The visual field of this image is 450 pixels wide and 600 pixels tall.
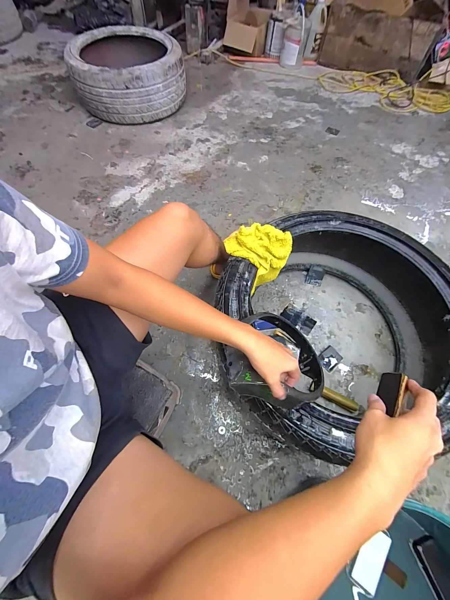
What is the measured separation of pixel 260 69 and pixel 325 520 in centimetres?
242.5

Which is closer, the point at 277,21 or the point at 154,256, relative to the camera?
the point at 154,256

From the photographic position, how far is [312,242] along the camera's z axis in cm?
89.2

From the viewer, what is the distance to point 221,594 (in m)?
0.176

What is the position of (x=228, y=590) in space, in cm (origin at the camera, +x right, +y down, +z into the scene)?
(0.3, 21.5, 17.8)

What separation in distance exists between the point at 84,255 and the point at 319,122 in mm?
1697

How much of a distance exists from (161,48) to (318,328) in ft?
5.903

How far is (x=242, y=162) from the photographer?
1.230m

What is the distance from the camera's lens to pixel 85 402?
31.8cm

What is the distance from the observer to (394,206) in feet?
3.719

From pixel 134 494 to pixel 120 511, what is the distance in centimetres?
2.1

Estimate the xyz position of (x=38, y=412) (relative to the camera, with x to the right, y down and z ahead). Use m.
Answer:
(-0.190, 0.115, 0.244)

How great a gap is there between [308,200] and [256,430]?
0.996 meters

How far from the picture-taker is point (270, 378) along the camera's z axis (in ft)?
1.256

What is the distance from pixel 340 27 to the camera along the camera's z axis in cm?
159.2

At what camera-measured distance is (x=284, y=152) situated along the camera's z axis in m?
1.290

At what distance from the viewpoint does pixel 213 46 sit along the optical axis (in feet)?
5.793

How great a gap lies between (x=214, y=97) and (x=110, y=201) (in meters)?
1.082

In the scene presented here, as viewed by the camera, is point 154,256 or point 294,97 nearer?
point 154,256

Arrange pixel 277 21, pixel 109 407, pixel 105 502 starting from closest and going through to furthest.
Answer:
pixel 105 502 → pixel 109 407 → pixel 277 21

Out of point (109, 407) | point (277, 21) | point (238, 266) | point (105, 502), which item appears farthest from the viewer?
point (277, 21)

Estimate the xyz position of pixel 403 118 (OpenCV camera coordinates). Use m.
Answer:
(1.091, -1.105, 1.461)

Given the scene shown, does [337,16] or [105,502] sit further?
[337,16]
